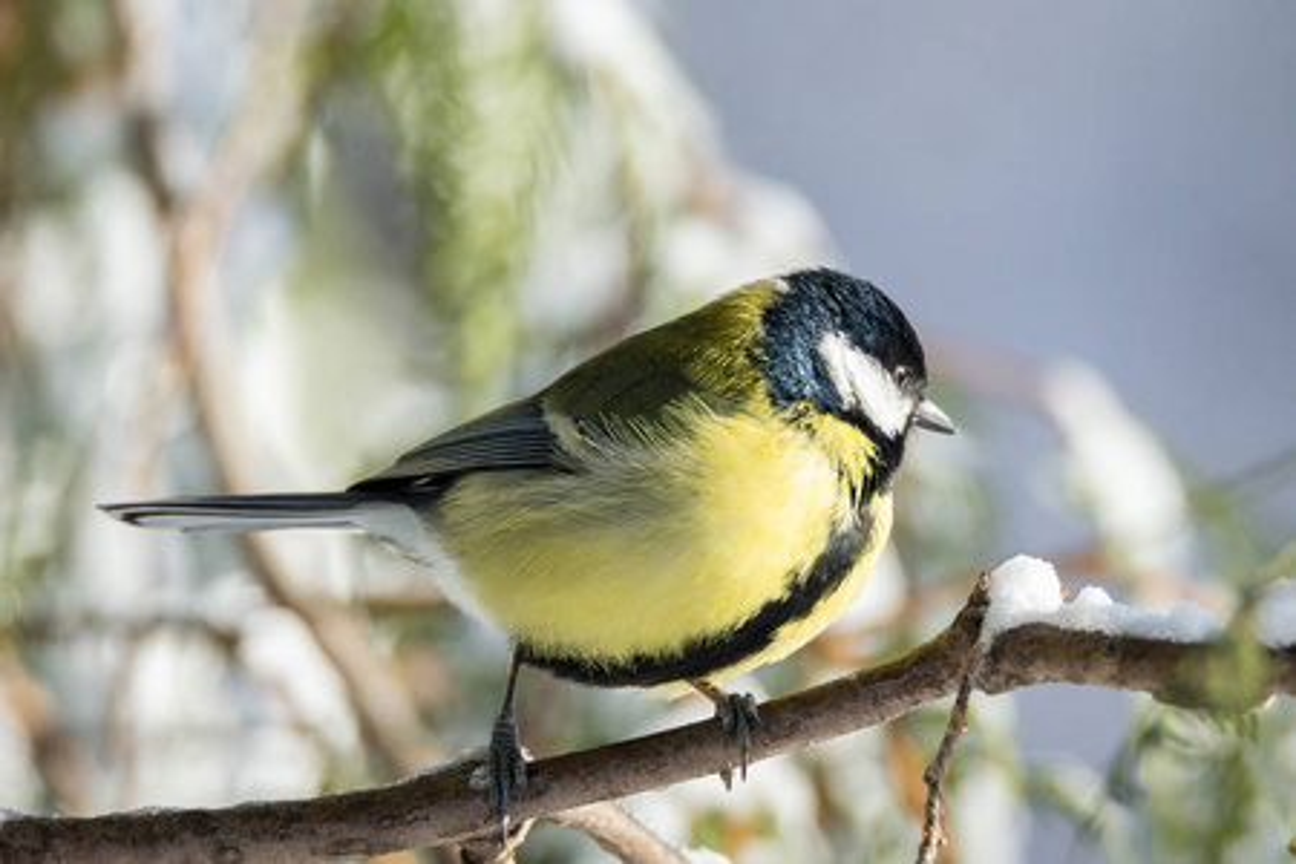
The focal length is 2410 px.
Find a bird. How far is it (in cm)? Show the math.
Location: (655, 499)
Edges: (108, 511), (943, 413)
Size in the image = sqrt((943 - 108)^2 + (511 - 413)^2) = 841 px
Physical size ≈ 12.4 cm
Depth = focal length * physical size / size in the image = 2410 * 12.4 / 841 = 35.5 cm
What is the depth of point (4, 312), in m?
0.458
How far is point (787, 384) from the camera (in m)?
0.364
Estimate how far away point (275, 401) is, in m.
0.481
